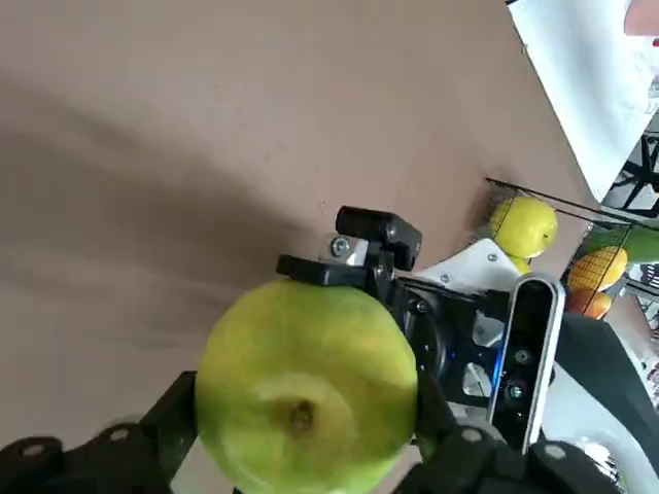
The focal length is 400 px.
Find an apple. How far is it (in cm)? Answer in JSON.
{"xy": [305, 387], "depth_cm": 12.2}
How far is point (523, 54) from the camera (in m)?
0.656
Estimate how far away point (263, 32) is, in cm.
39.7
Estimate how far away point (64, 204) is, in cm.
35.0
